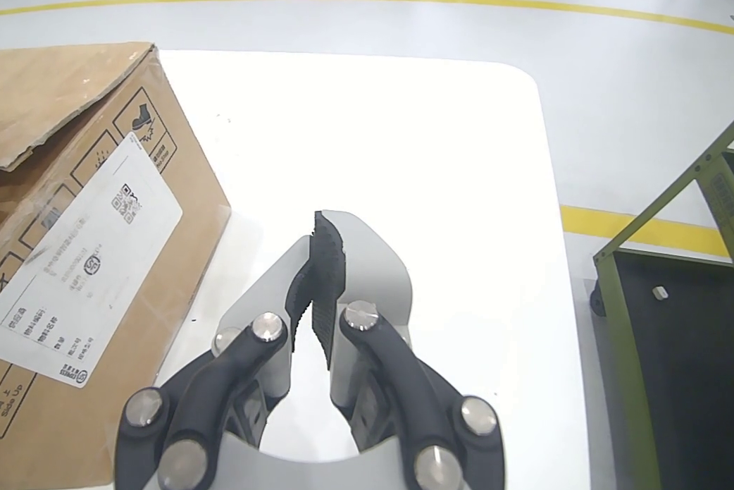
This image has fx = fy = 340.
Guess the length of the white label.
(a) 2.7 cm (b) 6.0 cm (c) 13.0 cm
(c) 13.0 cm
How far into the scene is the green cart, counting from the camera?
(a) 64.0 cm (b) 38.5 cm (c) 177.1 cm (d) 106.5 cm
(a) 64.0 cm
